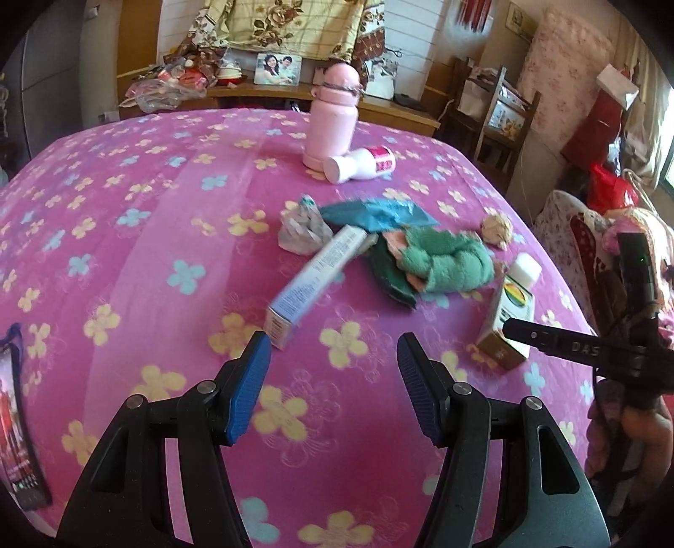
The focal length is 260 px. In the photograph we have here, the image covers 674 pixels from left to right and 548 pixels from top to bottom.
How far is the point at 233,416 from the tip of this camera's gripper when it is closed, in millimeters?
71

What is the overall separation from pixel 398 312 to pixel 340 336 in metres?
0.060

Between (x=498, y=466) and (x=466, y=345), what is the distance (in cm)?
12.0

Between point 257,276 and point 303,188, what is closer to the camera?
point 257,276

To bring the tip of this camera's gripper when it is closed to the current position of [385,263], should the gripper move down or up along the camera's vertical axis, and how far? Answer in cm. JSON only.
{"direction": "up", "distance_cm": 4.5}

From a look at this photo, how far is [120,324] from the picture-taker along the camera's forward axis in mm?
159

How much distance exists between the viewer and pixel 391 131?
0.640 m

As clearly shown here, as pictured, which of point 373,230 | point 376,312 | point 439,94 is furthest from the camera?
point 439,94

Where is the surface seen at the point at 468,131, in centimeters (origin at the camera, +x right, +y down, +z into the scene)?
(77.9, -82.9, 118.3)

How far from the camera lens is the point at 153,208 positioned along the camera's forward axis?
0.835 feet

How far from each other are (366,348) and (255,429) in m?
0.103

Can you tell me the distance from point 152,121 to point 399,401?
0.804 m

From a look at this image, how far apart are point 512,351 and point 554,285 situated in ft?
0.825

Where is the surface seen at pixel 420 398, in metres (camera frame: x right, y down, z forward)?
(0.032, 0.045, 0.084)

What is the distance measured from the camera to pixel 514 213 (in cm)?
46.3

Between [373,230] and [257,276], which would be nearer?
[257,276]

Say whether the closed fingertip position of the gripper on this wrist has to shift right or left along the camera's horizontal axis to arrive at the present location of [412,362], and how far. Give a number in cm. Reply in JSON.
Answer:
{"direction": "right", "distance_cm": 3.2}

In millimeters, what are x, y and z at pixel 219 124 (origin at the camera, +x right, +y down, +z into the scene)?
(-258, -343, 474)

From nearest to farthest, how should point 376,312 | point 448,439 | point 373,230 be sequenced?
point 448,439, point 376,312, point 373,230

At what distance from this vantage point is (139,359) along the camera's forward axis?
147 millimetres

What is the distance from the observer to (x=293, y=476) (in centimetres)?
12.4

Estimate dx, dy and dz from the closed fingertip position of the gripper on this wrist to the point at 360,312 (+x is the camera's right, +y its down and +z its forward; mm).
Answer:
(23, -3, 86)

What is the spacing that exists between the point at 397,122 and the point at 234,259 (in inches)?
54.39

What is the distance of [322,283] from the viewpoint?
171 mm

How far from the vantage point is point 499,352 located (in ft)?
0.649

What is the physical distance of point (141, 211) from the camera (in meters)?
0.248

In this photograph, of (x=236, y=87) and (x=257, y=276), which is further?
(x=236, y=87)
